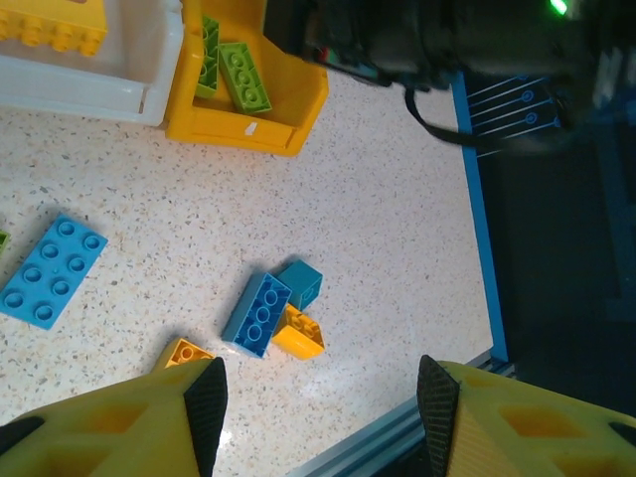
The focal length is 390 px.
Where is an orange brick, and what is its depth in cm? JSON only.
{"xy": [184, 351], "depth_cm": 27.8}
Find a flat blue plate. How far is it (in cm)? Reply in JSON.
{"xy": [52, 270], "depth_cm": 22.8}
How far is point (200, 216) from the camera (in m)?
0.317
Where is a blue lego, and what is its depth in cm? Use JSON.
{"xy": [257, 313], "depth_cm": 31.7}
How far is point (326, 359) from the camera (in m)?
0.386
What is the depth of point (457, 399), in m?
0.073
